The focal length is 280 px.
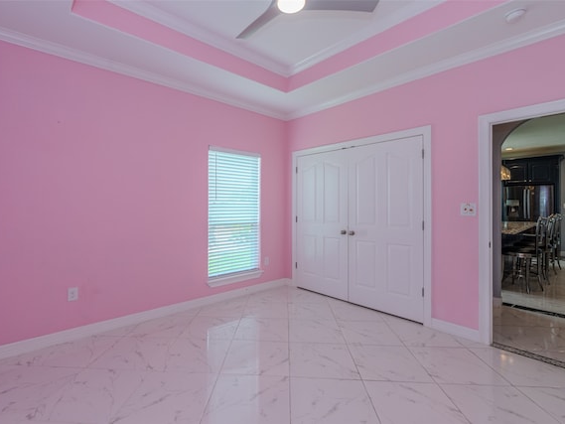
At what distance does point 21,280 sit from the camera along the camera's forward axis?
2363mm

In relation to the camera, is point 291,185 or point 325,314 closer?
point 325,314

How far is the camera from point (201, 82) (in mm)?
3320

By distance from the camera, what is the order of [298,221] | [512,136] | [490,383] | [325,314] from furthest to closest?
[512,136]
[298,221]
[325,314]
[490,383]

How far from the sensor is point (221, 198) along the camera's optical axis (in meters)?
3.81

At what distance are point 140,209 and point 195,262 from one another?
0.95m

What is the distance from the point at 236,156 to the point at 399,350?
9.91 ft

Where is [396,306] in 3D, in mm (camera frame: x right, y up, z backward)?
(1325, -1101, -3316)

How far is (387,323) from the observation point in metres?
3.15

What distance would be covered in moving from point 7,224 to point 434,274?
4057 millimetres

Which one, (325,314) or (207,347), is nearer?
(207,347)

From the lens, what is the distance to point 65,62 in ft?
8.38

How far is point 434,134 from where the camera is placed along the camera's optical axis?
119 inches

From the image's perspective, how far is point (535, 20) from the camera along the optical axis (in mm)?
2245

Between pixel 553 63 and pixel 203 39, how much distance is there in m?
3.07

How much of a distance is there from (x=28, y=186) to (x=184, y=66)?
185 cm

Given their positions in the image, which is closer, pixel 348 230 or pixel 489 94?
pixel 489 94

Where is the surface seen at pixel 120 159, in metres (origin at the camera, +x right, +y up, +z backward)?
(-1.73, 0.56, -2.91)

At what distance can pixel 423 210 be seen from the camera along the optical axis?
3087 mm

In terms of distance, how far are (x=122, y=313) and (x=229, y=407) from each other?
5.96 ft

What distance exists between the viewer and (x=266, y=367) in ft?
7.28

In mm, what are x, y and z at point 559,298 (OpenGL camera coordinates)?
(3847, -1203, -4047)

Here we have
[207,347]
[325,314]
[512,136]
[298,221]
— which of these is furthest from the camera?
[512,136]
